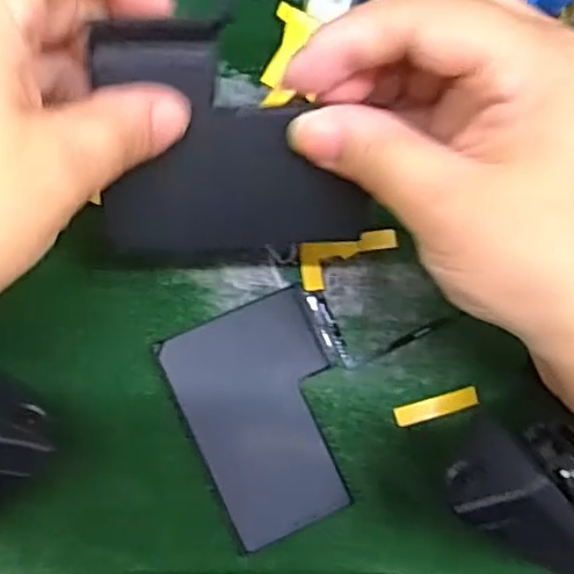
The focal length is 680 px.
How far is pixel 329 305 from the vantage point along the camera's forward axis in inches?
10.90

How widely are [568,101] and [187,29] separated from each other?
0.101 m

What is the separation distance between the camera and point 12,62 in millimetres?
154

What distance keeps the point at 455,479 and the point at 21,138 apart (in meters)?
0.158

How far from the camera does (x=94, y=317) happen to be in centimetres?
25.3

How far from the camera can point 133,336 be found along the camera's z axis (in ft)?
0.843

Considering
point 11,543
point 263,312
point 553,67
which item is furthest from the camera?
point 263,312

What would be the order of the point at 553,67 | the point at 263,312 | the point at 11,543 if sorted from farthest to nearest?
the point at 263,312, the point at 11,543, the point at 553,67

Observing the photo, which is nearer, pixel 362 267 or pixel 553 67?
pixel 553 67

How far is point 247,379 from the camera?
26.2cm

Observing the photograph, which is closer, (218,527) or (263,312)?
(218,527)

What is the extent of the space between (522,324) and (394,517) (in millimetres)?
106

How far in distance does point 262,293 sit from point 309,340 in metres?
0.026

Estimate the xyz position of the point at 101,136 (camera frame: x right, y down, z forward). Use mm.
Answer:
(-47, -37, 174)

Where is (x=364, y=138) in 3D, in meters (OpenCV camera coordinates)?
(0.022, -0.041, 0.205)

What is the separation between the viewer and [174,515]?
241 mm

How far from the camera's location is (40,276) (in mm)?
246

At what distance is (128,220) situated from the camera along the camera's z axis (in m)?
0.221

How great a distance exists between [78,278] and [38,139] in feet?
0.331

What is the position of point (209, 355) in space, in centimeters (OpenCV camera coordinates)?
(-3.0, 2.7, 26.0)

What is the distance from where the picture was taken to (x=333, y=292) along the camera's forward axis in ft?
0.913

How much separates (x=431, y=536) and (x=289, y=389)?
3.25 inches
